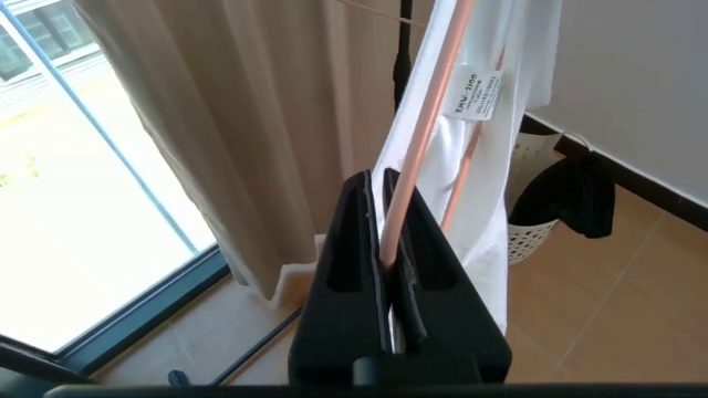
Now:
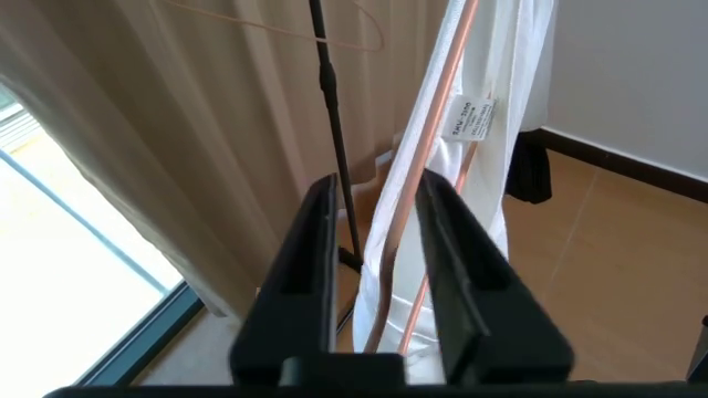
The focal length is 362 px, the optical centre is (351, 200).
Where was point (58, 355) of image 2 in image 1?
[91, 291]
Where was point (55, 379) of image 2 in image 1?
[85, 313]
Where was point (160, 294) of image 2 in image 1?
[191, 254]
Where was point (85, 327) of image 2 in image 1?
[119, 271]
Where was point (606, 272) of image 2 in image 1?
[655, 326]
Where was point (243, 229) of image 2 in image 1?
[283, 206]
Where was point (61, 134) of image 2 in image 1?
[131, 82]
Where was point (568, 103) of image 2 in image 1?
[647, 136]
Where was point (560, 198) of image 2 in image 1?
[618, 236]
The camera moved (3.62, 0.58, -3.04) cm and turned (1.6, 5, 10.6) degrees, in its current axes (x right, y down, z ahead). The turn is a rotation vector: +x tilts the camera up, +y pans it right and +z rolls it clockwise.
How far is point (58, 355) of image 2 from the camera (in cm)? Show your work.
In image 1: (91, 291)
Lens distortion: small
With the camera's turn undone = (91, 291) rotated by (-1.6, -5, -10.6) degrees = (62, 362)
Parallax in y = 362 - 355 = 7 px, too small to triangulate
Estimated depth: about 105.6 cm
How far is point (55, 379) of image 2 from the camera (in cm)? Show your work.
In image 1: (85, 313)
Lens distortion: small
With the camera's turn undone = (85, 313) rotated by (-1.6, -5, -10.6) degrees = (59, 387)
Parallax in y = 387 - 379 = 8 px, too small to triangulate
Estimated depth: about 107.9 cm
